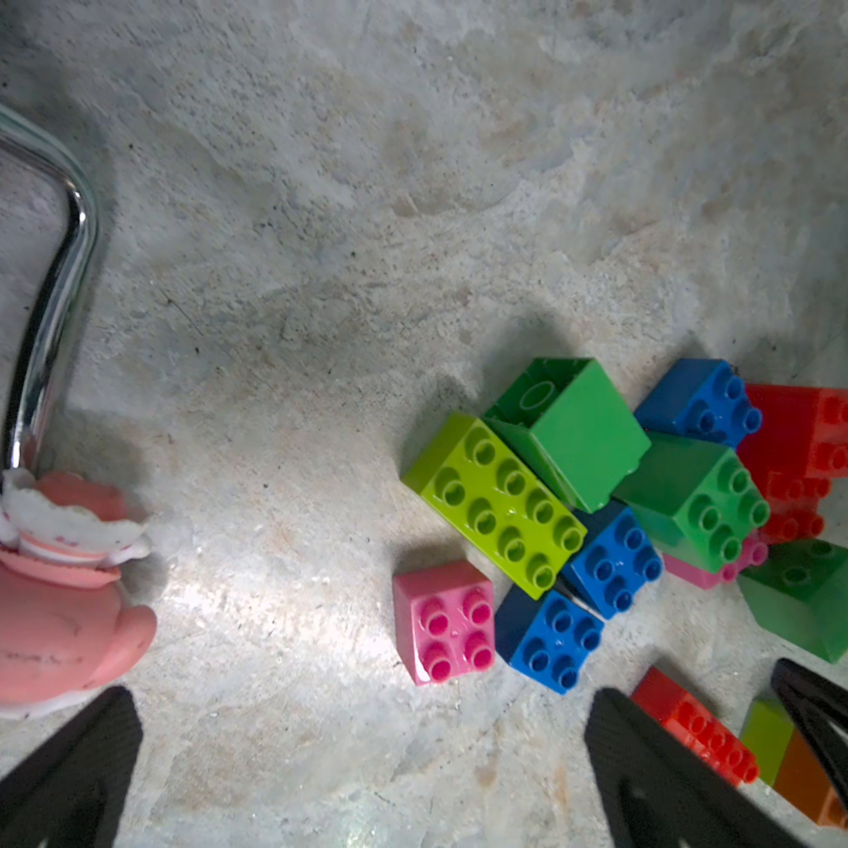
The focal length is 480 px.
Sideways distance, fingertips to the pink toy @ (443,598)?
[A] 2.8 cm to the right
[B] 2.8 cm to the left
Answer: A
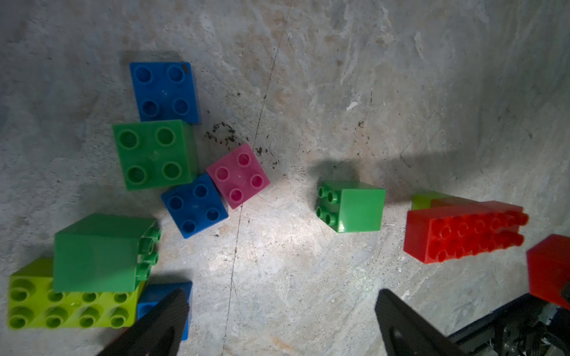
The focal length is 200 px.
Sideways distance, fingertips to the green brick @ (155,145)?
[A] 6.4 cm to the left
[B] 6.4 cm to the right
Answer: A
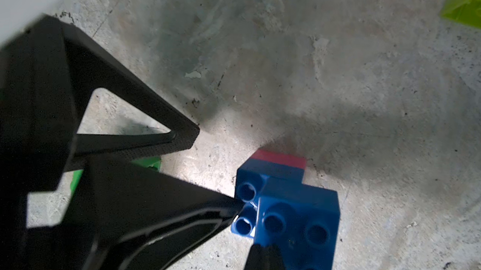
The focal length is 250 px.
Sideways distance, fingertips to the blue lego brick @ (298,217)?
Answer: 1.5 cm to the right
